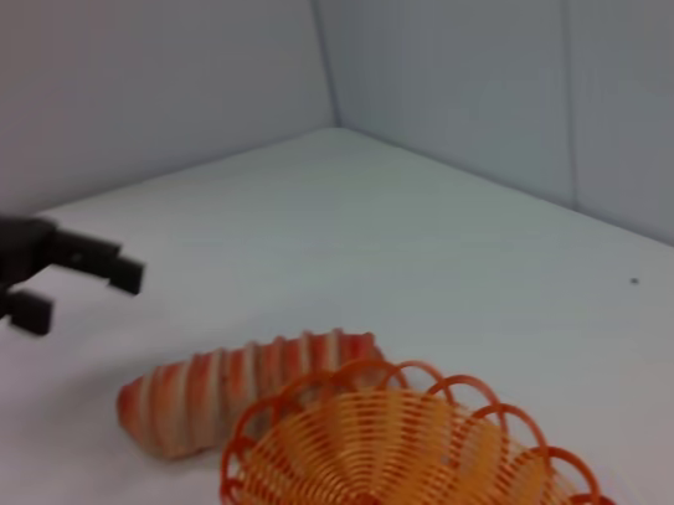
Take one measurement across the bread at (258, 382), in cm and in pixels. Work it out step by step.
Real span ~ 14.0 cm
Opposite edges: (123, 428), (375, 344)
Span in pixels = sqrt((375 - 123)**2 + (428 - 344)**2) = 266 px
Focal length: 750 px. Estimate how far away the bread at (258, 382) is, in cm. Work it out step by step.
Depth = focal length * real span / span in pixels = 750 * 14.0 / 266 = 39.5 cm
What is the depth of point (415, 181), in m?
0.742
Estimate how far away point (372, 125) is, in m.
0.887
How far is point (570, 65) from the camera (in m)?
0.584
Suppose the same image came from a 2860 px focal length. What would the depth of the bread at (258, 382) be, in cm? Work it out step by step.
Depth = focal length * real span / span in pixels = 2860 * 14.0 / 266 = 150.5 cm
